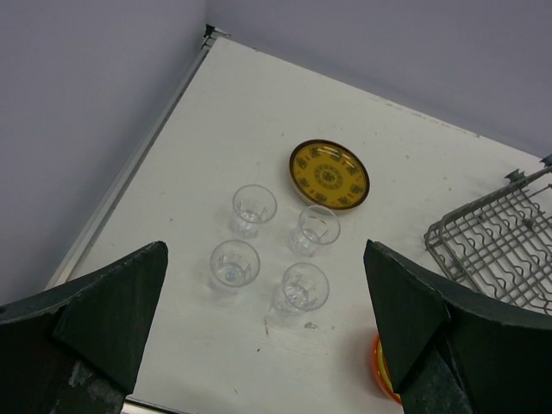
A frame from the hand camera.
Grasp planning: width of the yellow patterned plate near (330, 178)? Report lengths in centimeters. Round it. Just about 15 cm.
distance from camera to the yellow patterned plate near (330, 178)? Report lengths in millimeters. 599 mm or so.
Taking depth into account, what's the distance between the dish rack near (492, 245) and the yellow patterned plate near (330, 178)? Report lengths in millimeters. roughly 337 mm
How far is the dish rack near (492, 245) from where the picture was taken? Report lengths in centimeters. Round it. It's about 63 cm away.
